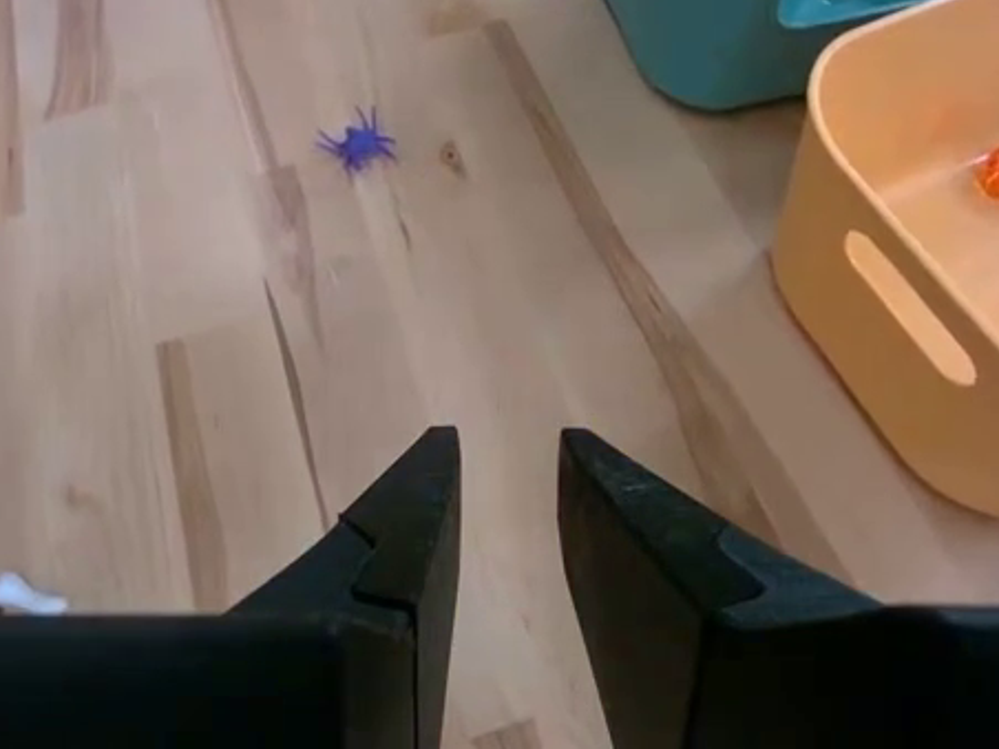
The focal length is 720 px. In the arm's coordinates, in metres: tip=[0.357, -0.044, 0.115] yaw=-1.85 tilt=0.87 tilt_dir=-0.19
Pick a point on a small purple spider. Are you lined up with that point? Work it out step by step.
Small purple spider: at (354, 142)
Where the gripper would land if lowered vertically: (530, 605)
Gap right in the image ≈ -0.064 m
Gap up in the image ≈ 0.180 m
Image right, in the arm's axes = (cos(yaw), sin(yaw)) = (cos(-1.85), sin(-1.85)) = (-0.276, -0.961)
Image up, in the arm's axes = (-sin(yaw), cos(yaw)) = (0.961, -0.276)
Move = gap right * image right + gap up * image up = -0.064 * (-0.276, -0.961) + 0.180 * (0.961, -0.276) = (0.191, 0.012) m
Goal = tip + move = (0.357, -0.044) + (0.191, 0.012) = (0.548, -0.032) m
Distance to move = sqrt(0.191^2 + 0.012^2) = 0.191 m
Lined up (within 0.02 m)? 0.191 >= 0.02, so no
